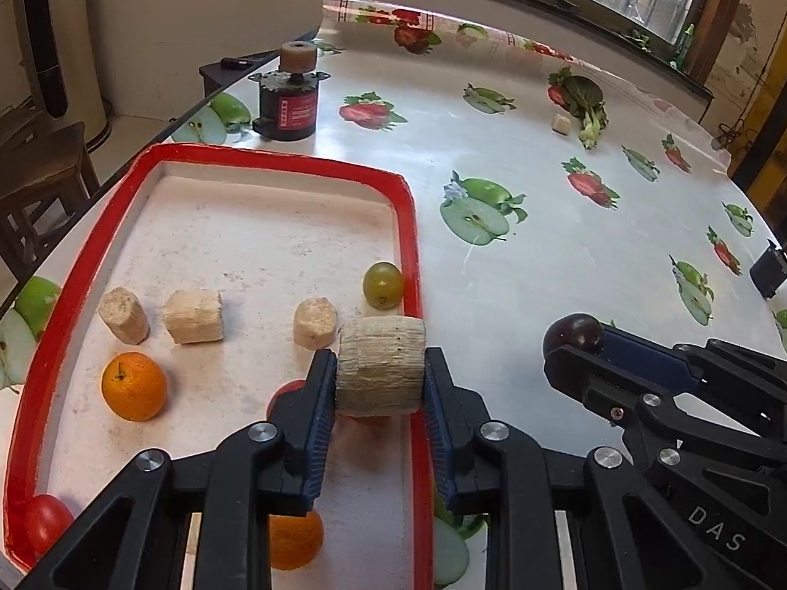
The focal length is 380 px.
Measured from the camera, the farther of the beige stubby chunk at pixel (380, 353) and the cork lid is the cork lid.
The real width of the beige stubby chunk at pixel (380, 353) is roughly 3 cm.
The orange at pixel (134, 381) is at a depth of 15 cm.
